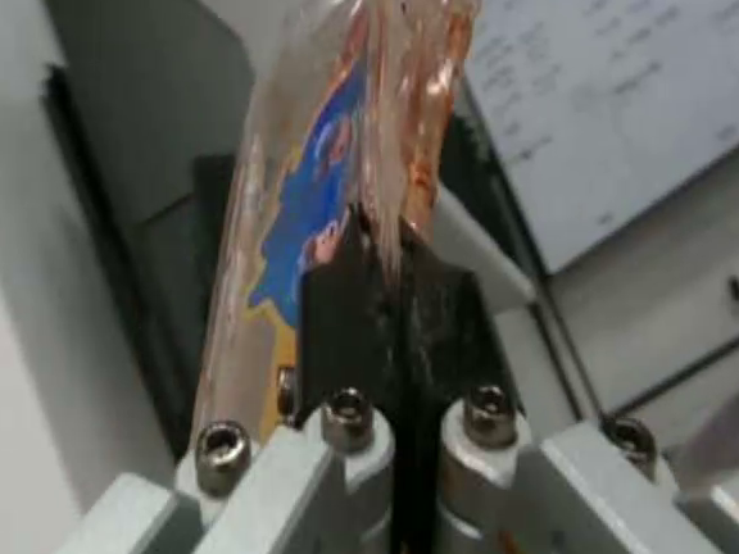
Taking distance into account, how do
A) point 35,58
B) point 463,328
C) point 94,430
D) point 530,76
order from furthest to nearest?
point 530,76
point 35,58
point 94,430
point 463,328

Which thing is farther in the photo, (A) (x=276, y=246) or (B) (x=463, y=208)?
(B) (x=463, y=208)

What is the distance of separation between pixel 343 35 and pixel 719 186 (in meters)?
3.01

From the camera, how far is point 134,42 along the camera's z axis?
88.3cm

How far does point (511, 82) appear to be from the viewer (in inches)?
105.11

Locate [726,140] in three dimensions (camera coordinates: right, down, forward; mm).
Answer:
(1442, -418, 2620)

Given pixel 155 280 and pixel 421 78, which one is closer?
pixel 421 78

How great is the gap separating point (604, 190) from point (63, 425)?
93.31 inches

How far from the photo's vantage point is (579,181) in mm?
2689

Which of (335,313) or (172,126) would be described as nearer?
(335,313)

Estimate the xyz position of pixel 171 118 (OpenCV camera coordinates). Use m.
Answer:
(-0.298, -0.179, 0.912)

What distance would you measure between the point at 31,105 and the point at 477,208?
3.785ft

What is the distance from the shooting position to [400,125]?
14.1cm

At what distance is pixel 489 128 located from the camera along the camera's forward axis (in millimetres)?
2700

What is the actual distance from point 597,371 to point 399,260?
9.656 feet

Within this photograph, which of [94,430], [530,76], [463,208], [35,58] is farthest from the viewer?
[530,76]

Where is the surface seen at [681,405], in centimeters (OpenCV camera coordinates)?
(132.9, 41.1, 277.7)

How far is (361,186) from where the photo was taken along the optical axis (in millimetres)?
137

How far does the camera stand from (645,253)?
9.265ft

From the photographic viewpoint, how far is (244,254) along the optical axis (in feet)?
0.57

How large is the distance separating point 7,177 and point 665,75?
2541mm

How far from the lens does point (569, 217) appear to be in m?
2.70

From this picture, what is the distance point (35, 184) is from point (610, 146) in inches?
91.90
